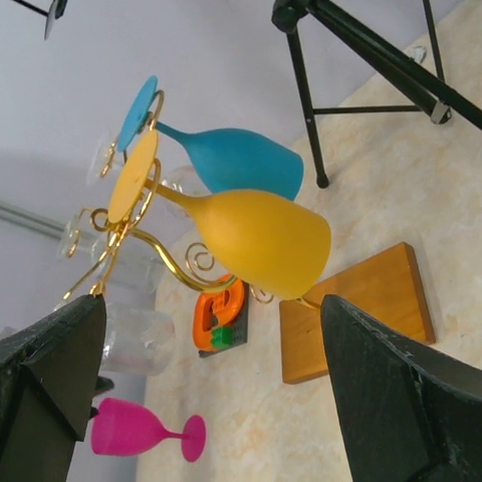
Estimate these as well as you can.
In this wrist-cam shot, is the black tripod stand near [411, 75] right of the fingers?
Yes.
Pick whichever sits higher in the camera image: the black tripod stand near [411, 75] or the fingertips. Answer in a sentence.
In the camera image, the black tripod stand near [411, 75] appears higher than the fingertips.
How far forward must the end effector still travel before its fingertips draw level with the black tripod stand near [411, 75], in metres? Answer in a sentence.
The forward distance from the fingertips along the tool axis to the black tripod stand near [411, 75] is 0.278 metres.
